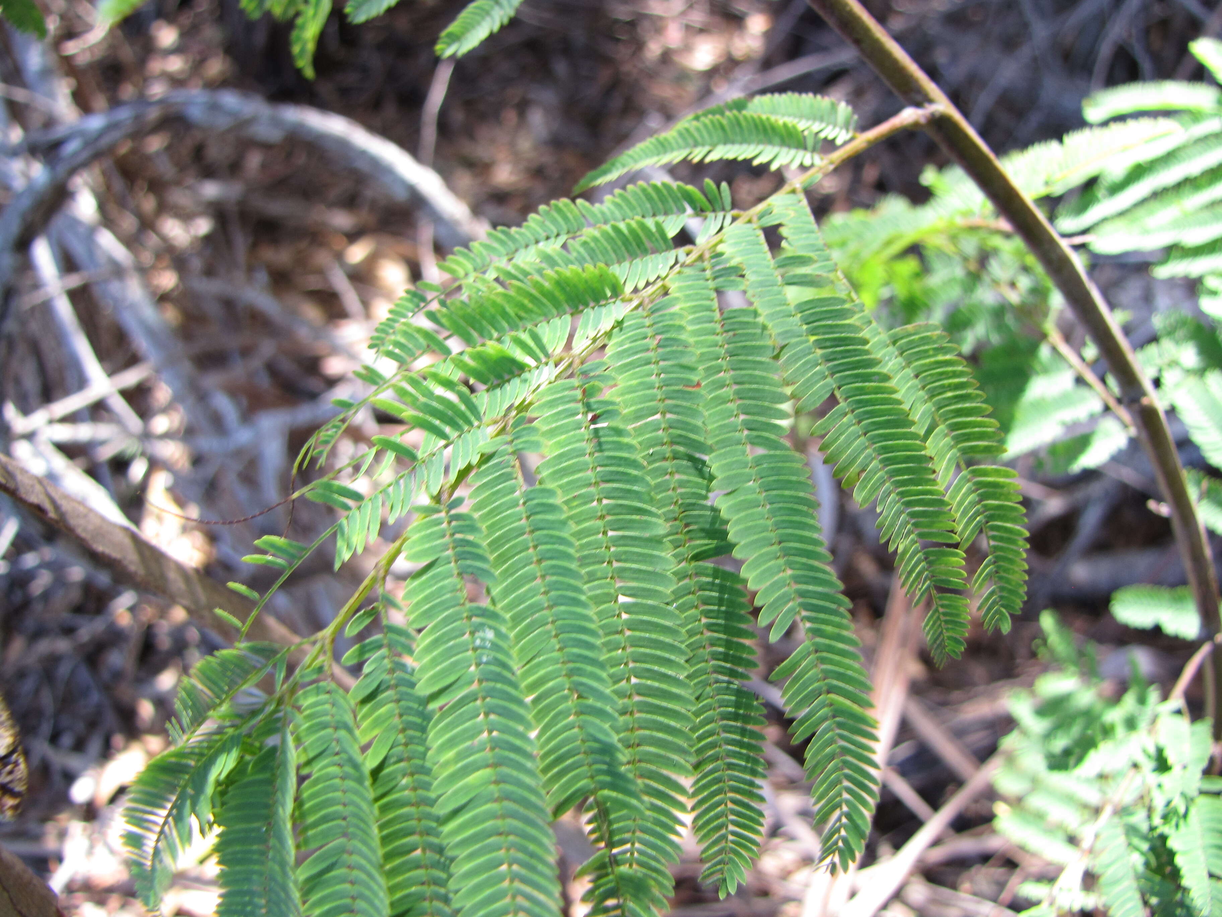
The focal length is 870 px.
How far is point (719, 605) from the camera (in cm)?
11.8
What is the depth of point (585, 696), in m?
0.11
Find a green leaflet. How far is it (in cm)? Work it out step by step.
Location: (784, 558)
Edges: (700, 269), (862, 846)
Size in the image = √((862 − 700)² + (846 − 269)²) = 599 px
Actual size ≈ 8.1 cm
Depth = focal length × actual size / size in the image = 870 × 8.1 / 599 = 11.8 cm
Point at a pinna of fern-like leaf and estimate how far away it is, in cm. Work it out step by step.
Location: (738, 135)
Edges: (574, 188), (851, 115)
Size in the image = √((851 − 574)² + (188 − 115)²) = 286 px
Actual size ≈ 5.1 cm
Depth = focal length × actual size / size in the image = 870 × 5.1 / 286 = 15.5 cm
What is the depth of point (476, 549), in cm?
11.4
